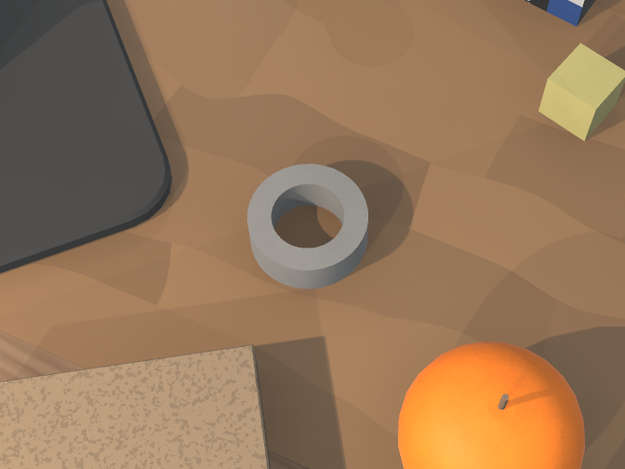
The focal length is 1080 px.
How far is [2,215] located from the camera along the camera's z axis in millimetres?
486

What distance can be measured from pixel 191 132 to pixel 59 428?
0.530 feet

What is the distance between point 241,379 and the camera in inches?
16.84

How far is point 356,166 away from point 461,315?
3.49 inches

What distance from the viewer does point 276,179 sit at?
1.578ft

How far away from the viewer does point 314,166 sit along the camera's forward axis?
1.587 feet

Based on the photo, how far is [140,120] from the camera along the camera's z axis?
1.667ft

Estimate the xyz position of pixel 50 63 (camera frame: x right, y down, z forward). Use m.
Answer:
(-0.126, -0.082, 0.525)

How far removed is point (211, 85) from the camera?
0.529 metres

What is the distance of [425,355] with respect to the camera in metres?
0.461

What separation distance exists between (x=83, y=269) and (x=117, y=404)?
82mm

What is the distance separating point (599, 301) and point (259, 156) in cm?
16.9

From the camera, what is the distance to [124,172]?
1.624 feet

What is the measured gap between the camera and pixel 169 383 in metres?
0.428

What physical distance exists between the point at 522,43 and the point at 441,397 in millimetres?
221

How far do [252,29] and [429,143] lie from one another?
0.110 m

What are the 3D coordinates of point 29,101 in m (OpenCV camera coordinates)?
(-0.134, -0.063, 0.514)

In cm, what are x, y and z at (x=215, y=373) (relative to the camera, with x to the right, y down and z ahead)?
(-3.9, 5.5, 42.9)
